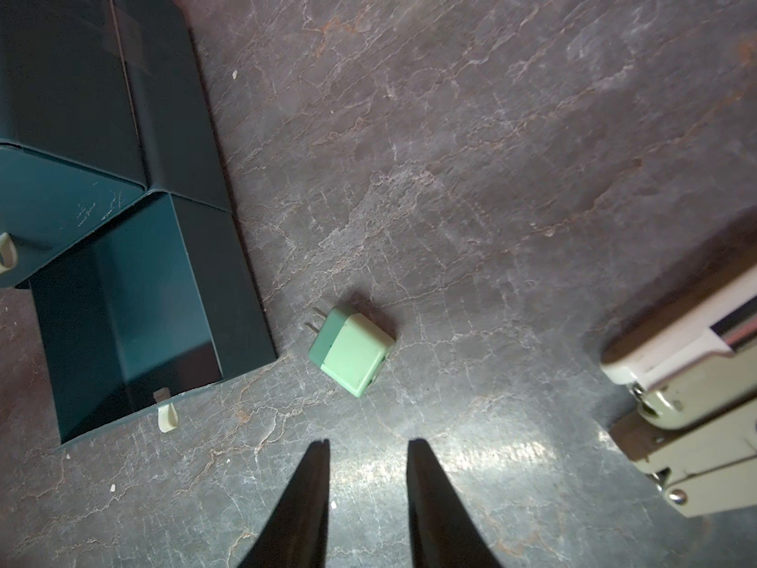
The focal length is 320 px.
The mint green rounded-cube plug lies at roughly 20.7 centimetres from the camera.
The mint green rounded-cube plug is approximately 4.6 centimetres in width.
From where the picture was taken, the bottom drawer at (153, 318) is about 31.1 centimetres away.
